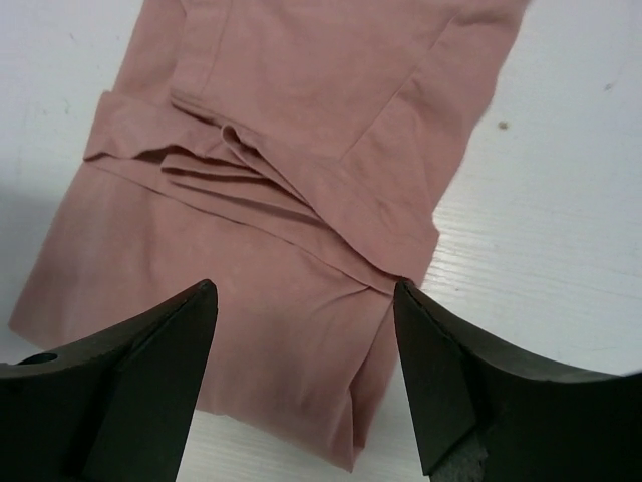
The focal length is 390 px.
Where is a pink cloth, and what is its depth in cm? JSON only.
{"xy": [277, 145], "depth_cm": 23.5}
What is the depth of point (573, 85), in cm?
26.2
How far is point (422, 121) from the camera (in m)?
0.253
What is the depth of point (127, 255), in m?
0.263
